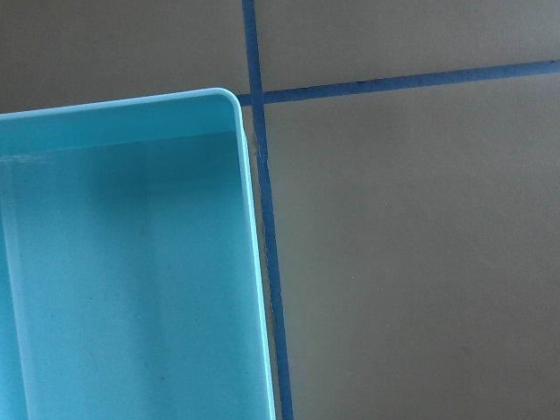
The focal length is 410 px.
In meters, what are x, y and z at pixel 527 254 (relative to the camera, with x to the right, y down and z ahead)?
(0.211, 0.038, 0.353)

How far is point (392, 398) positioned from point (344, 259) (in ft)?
0.426

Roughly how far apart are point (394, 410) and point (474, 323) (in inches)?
4.06

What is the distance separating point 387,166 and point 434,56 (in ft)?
0.324

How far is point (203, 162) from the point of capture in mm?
357

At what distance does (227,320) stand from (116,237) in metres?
0.121

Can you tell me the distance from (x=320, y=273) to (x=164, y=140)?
17.8cm

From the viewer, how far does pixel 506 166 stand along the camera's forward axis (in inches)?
13.77

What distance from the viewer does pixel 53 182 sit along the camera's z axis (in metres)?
0.363

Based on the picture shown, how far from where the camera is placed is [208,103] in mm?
273

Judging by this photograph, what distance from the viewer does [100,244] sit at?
14.33 inches

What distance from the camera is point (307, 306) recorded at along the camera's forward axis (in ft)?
1.189

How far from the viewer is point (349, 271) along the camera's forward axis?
0.360m

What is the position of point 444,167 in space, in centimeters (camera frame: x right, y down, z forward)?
(14.0, -3.6, 35.2)

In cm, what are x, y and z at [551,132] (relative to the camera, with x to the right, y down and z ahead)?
(22.7, -6.5, 34.7)

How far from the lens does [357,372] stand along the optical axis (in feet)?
1.193

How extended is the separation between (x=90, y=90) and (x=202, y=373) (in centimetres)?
26.7

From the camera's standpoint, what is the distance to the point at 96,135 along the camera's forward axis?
327 millimetres
